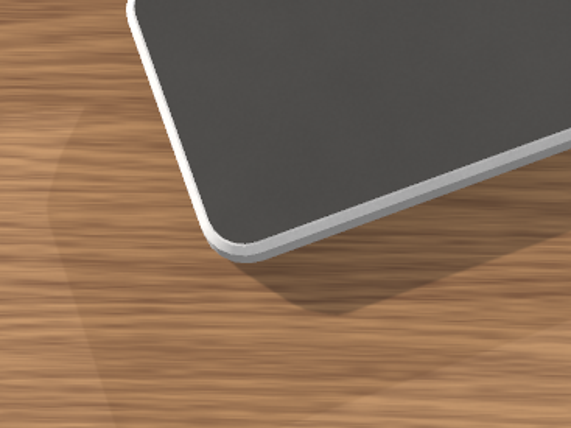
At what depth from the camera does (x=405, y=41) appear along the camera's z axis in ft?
1.369

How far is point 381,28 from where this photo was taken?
1.374 feet

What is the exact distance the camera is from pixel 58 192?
423mm

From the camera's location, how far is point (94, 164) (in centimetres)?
42.4

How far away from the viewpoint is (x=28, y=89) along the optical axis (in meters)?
0.431

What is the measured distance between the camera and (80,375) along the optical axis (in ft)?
1.341

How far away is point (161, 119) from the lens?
1.398 ft

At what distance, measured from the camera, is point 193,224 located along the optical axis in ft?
1.369

